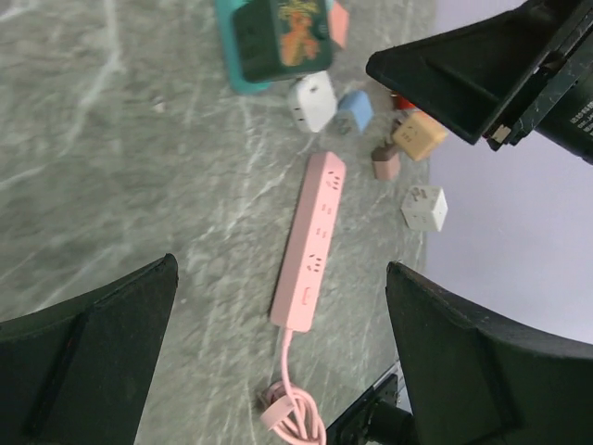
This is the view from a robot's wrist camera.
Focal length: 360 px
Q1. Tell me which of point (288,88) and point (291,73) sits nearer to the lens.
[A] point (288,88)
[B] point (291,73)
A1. B

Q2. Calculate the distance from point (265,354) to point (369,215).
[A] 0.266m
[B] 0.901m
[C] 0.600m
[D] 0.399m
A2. A

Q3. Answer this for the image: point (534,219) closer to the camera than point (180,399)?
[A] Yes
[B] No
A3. B

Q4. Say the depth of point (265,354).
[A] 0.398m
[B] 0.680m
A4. A

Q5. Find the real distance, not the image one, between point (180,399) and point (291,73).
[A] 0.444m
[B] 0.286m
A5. B

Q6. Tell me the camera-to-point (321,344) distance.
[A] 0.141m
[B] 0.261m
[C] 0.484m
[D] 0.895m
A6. C

